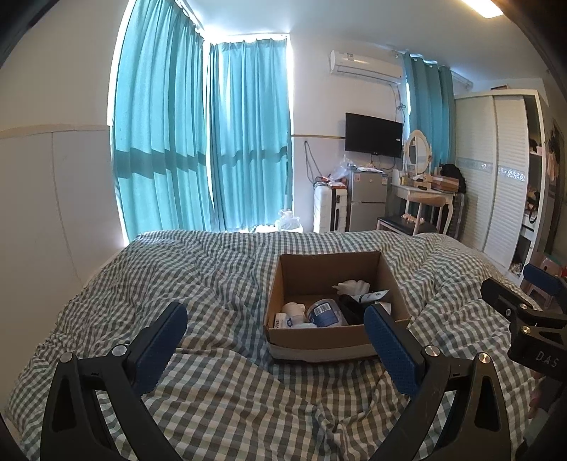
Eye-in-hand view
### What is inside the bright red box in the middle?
The box is brown rather than bright red, and it holds several small items, including white ones and a dark container.

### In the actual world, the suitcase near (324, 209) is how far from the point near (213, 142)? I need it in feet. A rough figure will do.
I'd say 5 ft.

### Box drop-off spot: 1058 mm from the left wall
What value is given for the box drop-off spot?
The box drop-off spot is given as 1058 mm from the left wall.

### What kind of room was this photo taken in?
It was taken in a bedroom.

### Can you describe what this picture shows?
Black gripper arms reach over a bed with a checked cover and a brown box of small items, with teal curtains, a TV and a wardrobe behind.

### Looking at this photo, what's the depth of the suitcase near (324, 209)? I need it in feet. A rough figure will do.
Roughly 7 ft.

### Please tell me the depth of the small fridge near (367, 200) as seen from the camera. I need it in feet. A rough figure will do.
Roughly 6 ft from the viewpoint.

